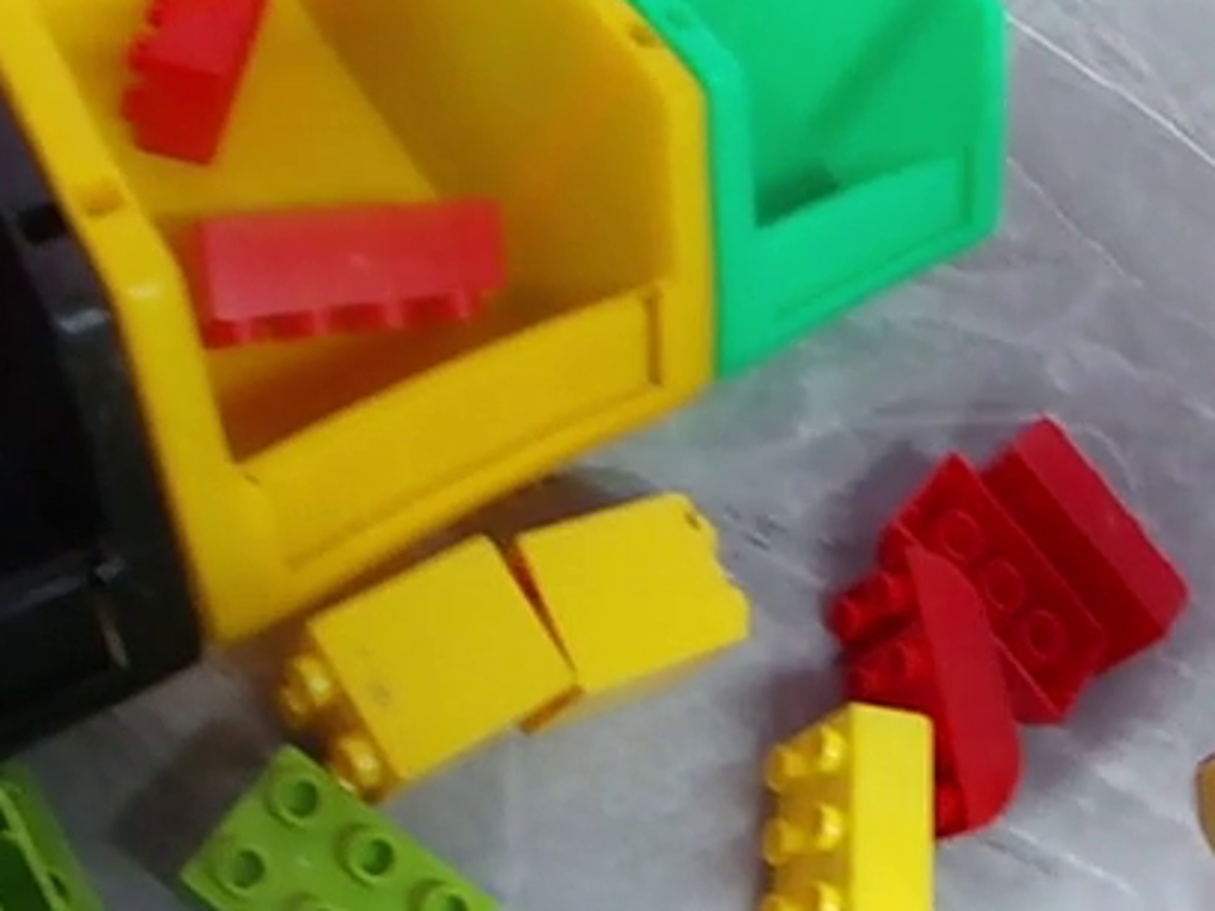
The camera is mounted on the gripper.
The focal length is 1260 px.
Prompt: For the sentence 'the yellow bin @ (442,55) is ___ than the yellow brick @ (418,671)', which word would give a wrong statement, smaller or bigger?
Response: smaller

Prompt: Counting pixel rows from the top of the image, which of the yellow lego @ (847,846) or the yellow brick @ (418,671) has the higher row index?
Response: the yellow lego

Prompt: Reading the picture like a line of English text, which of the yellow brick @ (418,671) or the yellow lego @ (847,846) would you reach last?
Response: the yellow lego

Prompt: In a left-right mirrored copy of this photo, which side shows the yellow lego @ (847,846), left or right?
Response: left

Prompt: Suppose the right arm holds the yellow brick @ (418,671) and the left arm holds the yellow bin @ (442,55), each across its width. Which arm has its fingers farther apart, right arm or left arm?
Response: left arm

